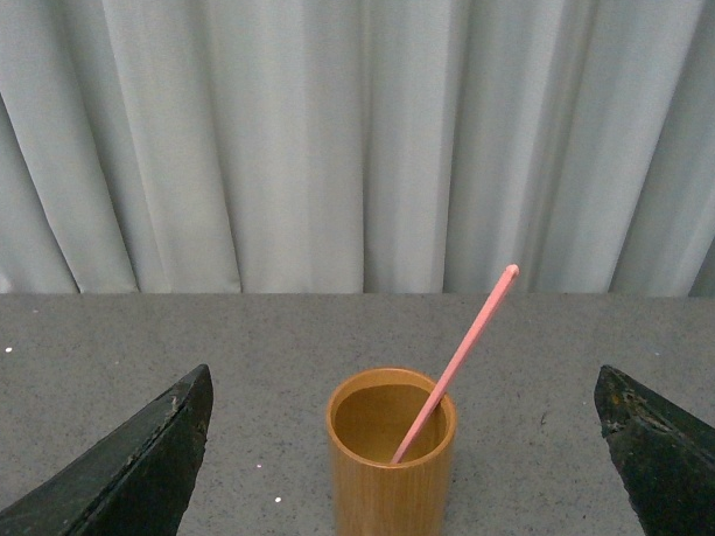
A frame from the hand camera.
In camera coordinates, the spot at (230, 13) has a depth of 49.1 centimetres.
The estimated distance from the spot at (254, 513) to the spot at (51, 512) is 34.6 centimetres.
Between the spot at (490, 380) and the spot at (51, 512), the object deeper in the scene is the spot at (490, 380).
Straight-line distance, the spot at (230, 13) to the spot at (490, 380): 47.7 centimetres.
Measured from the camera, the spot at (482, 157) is 59.2 centimetres away.
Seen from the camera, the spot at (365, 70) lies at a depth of 53.0 centimetres.
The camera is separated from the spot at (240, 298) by 62.1 centimetres.
